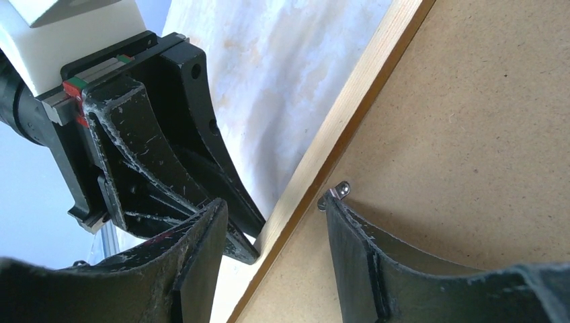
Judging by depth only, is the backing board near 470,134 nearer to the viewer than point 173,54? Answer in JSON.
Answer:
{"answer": true}
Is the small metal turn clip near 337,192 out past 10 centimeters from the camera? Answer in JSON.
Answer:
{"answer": true}
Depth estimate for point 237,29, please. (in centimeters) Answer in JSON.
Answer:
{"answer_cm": 28}
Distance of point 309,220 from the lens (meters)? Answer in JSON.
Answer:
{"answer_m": 0.16}
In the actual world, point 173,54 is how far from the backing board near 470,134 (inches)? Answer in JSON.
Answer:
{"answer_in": 5}
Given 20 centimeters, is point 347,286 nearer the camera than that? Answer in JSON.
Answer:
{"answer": true}
